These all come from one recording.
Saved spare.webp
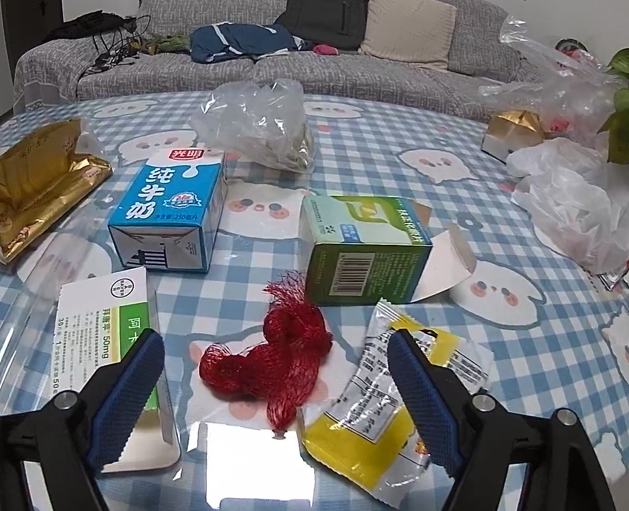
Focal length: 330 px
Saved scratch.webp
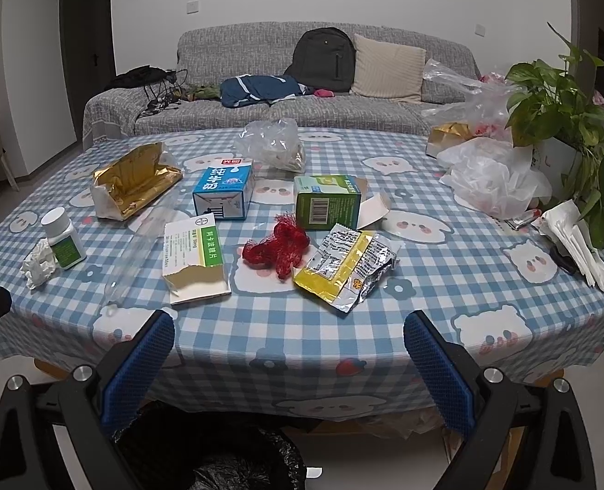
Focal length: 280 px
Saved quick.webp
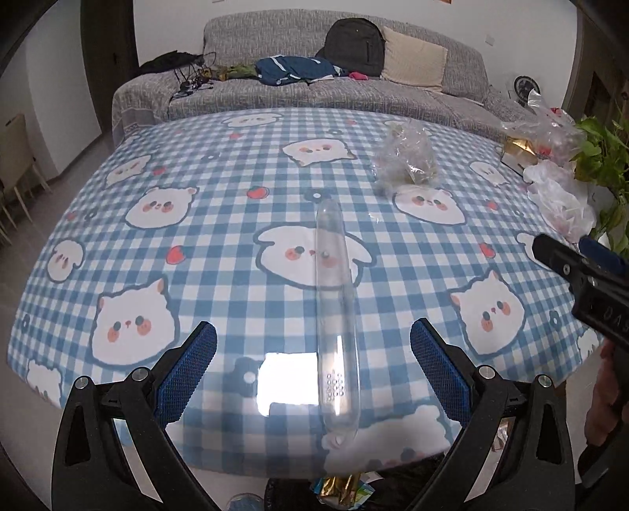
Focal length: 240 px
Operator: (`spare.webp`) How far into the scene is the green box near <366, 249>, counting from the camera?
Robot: around 18.4 cm
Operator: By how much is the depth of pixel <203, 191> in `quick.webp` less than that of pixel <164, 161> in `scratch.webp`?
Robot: 16.7 cm
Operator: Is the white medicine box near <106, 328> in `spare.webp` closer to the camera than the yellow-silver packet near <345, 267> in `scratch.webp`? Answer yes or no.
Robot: yes
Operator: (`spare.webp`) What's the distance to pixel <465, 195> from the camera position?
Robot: around 33.6 cm
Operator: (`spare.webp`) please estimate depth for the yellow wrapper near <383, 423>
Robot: around 14.0 cm
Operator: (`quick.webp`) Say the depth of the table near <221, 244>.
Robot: around 22.4 cm
